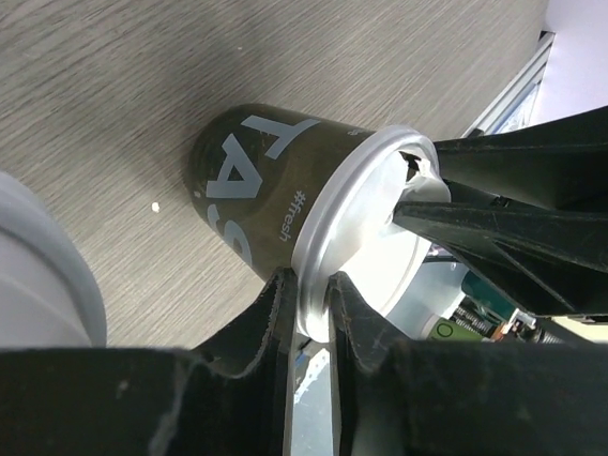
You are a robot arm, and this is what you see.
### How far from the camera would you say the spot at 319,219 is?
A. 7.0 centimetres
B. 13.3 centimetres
B. 13.3 centimetres

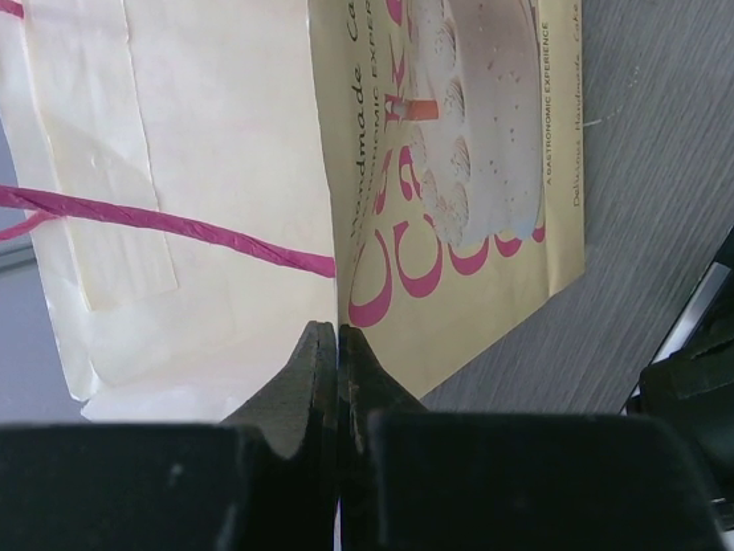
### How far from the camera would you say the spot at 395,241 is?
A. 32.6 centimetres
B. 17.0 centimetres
B. 17.0 centimetres

